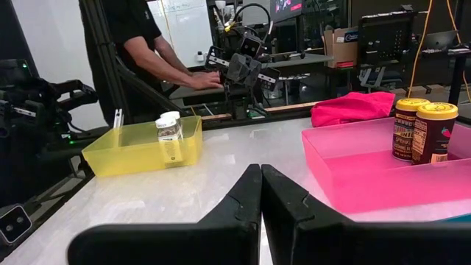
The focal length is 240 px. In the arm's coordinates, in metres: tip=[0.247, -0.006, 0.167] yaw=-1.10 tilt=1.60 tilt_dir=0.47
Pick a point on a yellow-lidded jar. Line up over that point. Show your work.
Yellow-lidded jar: pixel (408, 105)
Where the gripper would land: below the image
Gap right in the image ~ 0.271 m
Gap up in the image ~ 0.304 m
Image right, in the arm's axes = (cos(yaw), sin(yaw)) = (cos(-1.10), sin(-1.10)) = (0.454, -0.891)
Image up, in the arm's axes = (-sin(yaw), cos(yaw)) = (0.891, 0.454)
Move = gap right * image right + gap up * image up = 0.271 * (0.454, -0.891) + 0.304 * (0.891, 0.454) = (0.394, -0.103) m
Goal = tip + move = (0.247, -0.006) + (0.394, -0.103) = (0.641, -0.109) m
Distance to move = sqrt(0.394**2 + (-0.103)**2) = 0.407 m
Lined up to begin with (within 0.02 m)? 0.407 >= 0.02, so no
